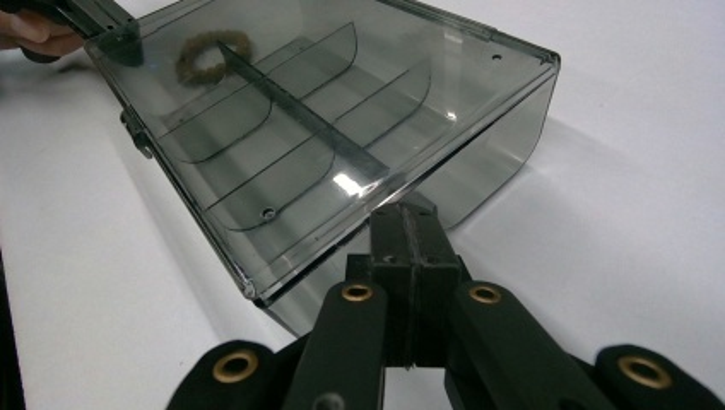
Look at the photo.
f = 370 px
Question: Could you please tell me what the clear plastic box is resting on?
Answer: A white surface.

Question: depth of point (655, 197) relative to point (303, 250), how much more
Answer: about 4.1 cm

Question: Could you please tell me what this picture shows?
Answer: A black gripper is at the edge of a clear, smoky grey plastic box with dividers, which sits on a white surface and has a brown fuzzy ring showing through it.

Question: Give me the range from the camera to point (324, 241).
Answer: about 9.5 cm

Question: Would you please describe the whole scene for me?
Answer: A transparent, grey-tinted plastic box with inner dividers sits on a plain white surface, and a fuzzy brown ring is visible through it. Black gripper jaws with brass-coloured rings at their joints reach in from the bottom of the view. At the upper left, part of a hand can be seen beside another black device at the box's corner.

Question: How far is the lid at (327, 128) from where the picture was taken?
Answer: about 17.0 cm

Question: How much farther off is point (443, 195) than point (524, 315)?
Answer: about 4.7 cm

